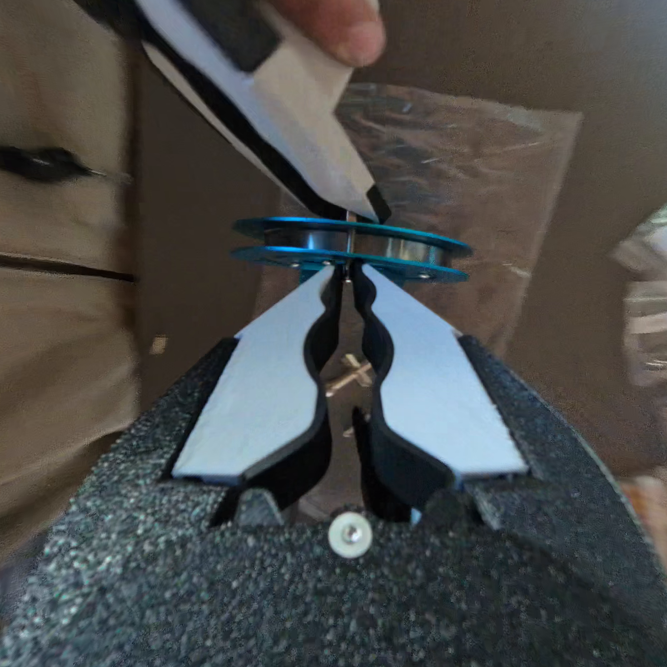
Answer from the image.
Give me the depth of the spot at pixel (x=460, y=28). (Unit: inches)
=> 8.0 inches
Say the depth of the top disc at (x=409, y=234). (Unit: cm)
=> 13.0 centimetres
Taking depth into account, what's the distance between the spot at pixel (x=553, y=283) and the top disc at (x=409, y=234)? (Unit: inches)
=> 5.6 inches
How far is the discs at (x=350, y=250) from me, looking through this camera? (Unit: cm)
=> 13.4 centimetres
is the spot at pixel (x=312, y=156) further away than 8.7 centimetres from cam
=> Yes
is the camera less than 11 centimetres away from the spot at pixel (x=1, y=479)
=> No
